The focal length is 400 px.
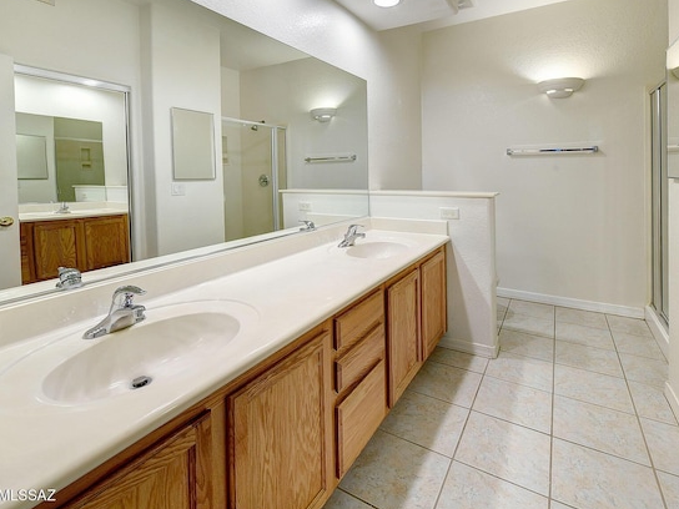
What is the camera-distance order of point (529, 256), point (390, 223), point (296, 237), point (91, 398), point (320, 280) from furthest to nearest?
point (529, 256), point (390, 223), point (296, 237), point (320, 280), point (91, 398)

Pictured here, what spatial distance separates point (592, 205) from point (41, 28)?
11.9 ft

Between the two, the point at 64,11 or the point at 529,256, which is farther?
the point at 529,256

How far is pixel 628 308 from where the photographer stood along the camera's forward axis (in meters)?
3.21

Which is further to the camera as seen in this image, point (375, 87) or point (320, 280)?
point (375, 87)

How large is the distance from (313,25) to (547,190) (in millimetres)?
2422

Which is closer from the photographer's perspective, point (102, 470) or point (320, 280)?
point (102, 470)

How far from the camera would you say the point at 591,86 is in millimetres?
3153

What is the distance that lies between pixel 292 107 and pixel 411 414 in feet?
5.61

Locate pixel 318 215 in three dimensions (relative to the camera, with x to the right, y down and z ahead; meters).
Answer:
(-0.12, -0.23, 2.37)

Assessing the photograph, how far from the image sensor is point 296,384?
1.09m

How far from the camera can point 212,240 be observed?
5.34 ft

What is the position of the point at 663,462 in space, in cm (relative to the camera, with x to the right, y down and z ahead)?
(133, 85, 160)

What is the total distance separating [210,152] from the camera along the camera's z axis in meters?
1.60

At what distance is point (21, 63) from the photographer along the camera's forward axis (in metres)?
1.02

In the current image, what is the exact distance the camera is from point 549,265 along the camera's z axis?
3521 mm

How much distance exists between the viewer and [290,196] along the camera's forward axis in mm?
2143

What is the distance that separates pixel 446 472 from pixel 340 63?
2.29m

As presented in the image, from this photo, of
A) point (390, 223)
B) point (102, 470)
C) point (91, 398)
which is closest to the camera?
point (102, 470)

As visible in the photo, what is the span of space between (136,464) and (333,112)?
2.20 m

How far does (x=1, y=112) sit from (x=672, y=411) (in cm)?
287

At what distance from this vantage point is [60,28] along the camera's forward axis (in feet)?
3.58

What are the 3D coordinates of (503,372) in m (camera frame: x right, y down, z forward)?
(1.00, 0.72, 2.40)
